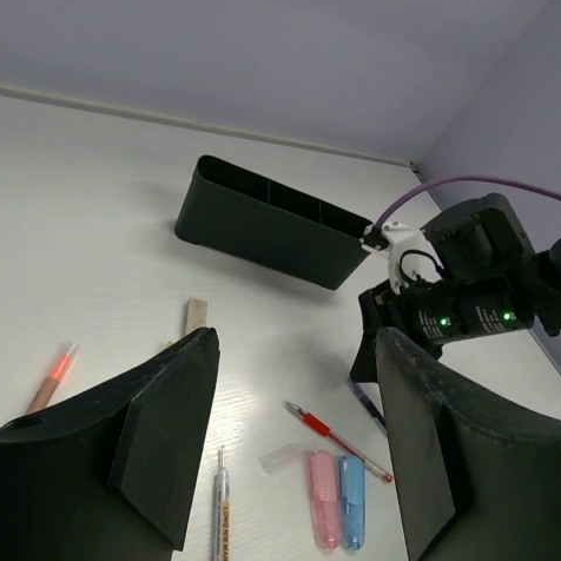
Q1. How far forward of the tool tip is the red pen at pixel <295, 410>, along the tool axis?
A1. 11.9 cm.

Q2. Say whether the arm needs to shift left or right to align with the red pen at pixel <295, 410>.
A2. Left.

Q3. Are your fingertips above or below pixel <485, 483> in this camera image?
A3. Above.

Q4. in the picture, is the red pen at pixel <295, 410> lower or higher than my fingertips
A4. Lower.

